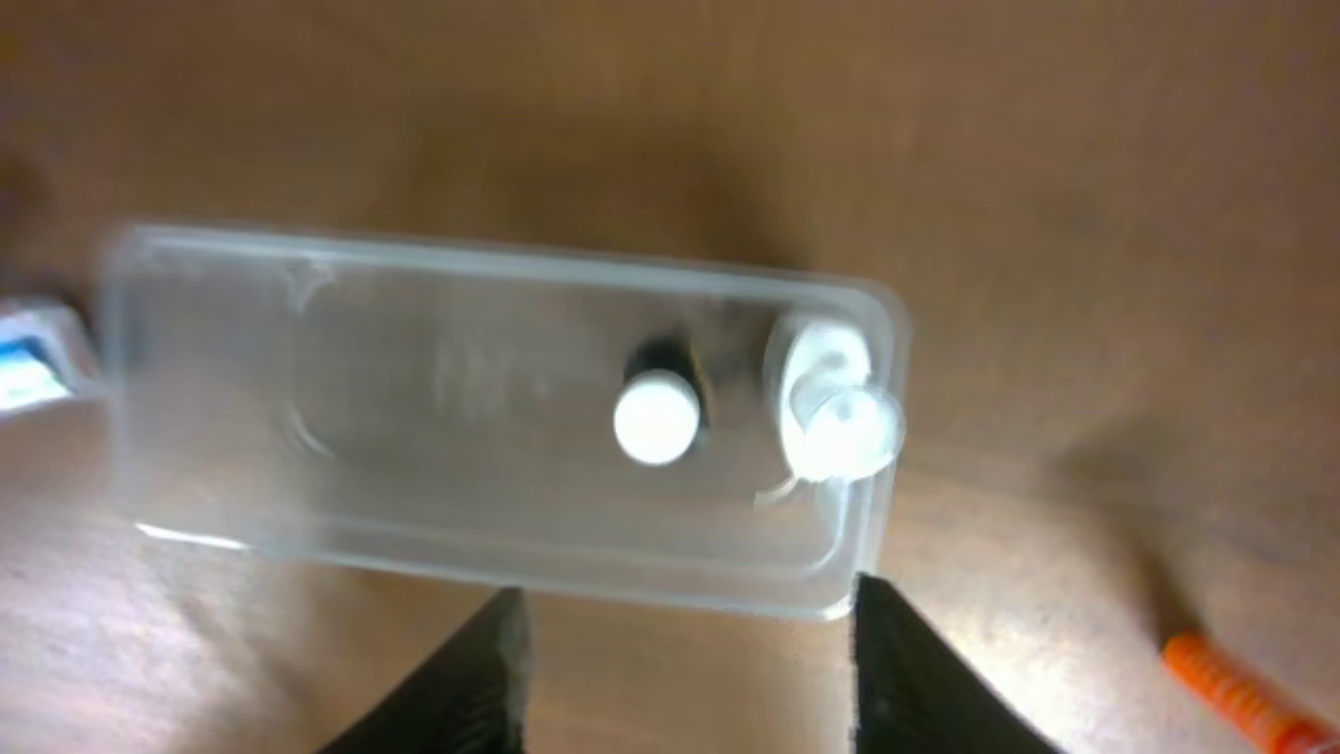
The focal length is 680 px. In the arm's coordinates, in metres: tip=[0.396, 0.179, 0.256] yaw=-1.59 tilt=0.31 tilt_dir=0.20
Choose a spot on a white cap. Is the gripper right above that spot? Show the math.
White cap: pixel (658, 411)
Spot straight below the gripper: (694, 420)
Gap right in the image: about -0.013 m
Gap up in the image: about 0.003 m
Image right, in the arm's axes = (cos(yaw), sin(yaw)) = (cos(-1.59), sin(-1.59)) = (-0.019, -1.000)
Image up, in the arm's axes = (-sin(yaw), cos(yaw)) = (1.000, -0.019)
Move = gap right * image right + gap up * image up = -0.013 * (-0.019, -1.000) + 0.003 * (1.000, -0.019) = (0.003, 0.013) m
Target = tip + move = (0.396, 0.179) + (0.003, 0.013) = (0.399, 0.192) m
Distance to move = sqrt(0.003^2 + 0.013^2) = 0.013 m
Lined up (within 0.02 m)? 0.013 < 0.02, so yes
